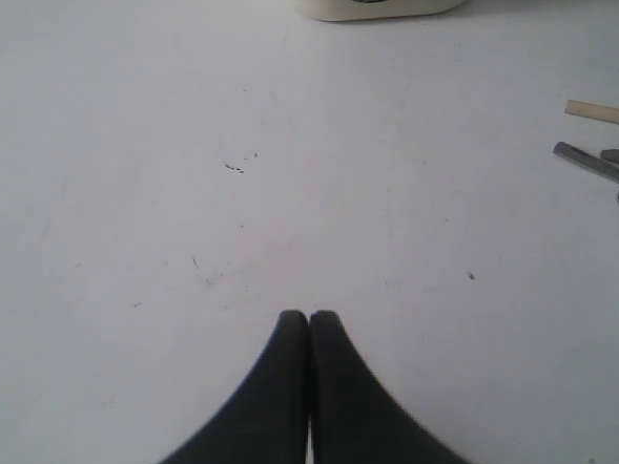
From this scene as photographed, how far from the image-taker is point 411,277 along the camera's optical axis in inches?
10.04

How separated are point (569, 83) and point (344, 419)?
33.9 cm

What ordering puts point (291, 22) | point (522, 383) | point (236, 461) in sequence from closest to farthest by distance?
1. point (236, 461)
2. point (522, 383)
3. point (291, 22)

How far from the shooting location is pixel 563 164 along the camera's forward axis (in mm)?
298

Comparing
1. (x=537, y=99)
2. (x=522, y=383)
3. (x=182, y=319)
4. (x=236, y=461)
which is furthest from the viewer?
(x=537, y=99)

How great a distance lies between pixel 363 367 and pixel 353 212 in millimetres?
196

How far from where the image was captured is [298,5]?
16.05 inches

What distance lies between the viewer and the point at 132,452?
211 millimetres

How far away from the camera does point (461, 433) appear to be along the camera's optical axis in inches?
8.20

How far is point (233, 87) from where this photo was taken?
1.204 feet

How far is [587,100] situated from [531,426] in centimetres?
22.1

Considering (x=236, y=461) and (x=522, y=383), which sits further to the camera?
(x=522, y=383)

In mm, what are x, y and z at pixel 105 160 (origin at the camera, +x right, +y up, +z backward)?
(-129, 46, -326)

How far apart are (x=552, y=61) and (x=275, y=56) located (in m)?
0.196

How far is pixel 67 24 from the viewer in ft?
1.443

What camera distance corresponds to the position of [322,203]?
29.1 cm

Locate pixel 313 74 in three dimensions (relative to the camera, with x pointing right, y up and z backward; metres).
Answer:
(0.003, 0.114, -0.370)

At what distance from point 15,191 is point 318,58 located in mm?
224

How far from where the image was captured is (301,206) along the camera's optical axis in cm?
29.0

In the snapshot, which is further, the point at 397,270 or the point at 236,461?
the point at 397,270

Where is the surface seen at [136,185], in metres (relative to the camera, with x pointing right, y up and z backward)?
(-0.104, 0.028, -0.310)

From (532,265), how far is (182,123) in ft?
0.759
